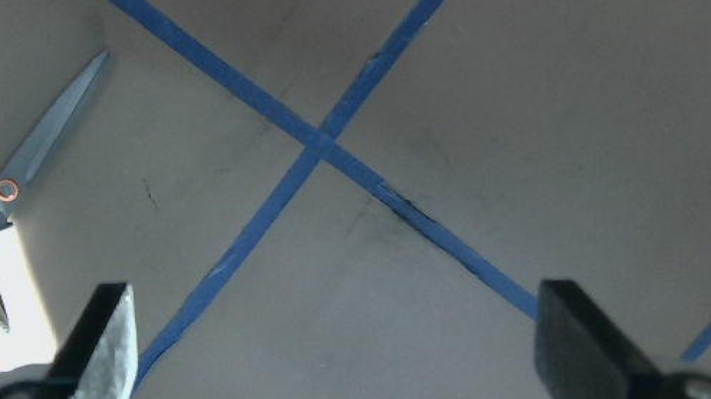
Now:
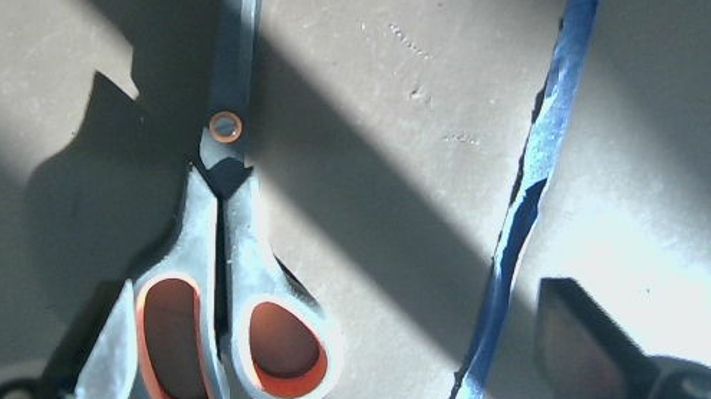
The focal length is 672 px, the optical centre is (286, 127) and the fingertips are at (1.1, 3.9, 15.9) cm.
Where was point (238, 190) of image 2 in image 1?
out of view
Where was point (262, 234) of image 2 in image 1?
out of view
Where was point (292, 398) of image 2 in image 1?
out of view
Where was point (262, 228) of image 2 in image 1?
out of view
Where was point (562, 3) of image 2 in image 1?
[249, 218]
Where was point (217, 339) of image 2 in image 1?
out of view
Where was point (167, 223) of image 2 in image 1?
out of view
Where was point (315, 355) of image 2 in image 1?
out of view
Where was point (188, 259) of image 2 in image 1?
out of view
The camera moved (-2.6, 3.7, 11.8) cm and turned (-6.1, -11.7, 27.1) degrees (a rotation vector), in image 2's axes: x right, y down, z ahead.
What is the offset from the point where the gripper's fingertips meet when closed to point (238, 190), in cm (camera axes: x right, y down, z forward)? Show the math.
Match in image 1: out of view, so can't triangulate
Estimated depth ≈ 22.0 cm
Right of the camera = (x − centre x) × depth ÷ focal length = (238 − 286) × 22.0 ÷ 672 = -1.6 cm
Down from the camera = (y − centre y) × depth ÷ focal length = (190 − 127) × 22.0 ÷ 672 = 2.1 cm
Offset = (right, down, depth) − fingertips = (-1.6, 2.1, 22.0) − (1.1, 3.9, 15.9) = (-2.7, -1.8, 6.1) cm
Is that point where the fingertips would close? no
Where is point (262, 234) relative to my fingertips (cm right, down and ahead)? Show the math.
Match in image 1: out of view, so can't triangulate
Estimated depth ≈ 22.6 cm
Right of the camera = (x − centre x) × depth ÷ focal length = (262 − 286) × 22.6 ÷ 672 = -0.8 cm
Down from the camera = (y − centre y) × depth ÷ focal length = (234 − 127) × 22.6 ÷ 672 = 3.6 cm
Offset = (right, down, depth) − fingertips = (-0.8, 3.6, 22.6) − (1.1, 3.9, 15.9) = (-1.9, -0.3, 6.7) cm
Is that point where the fingertips would close? no
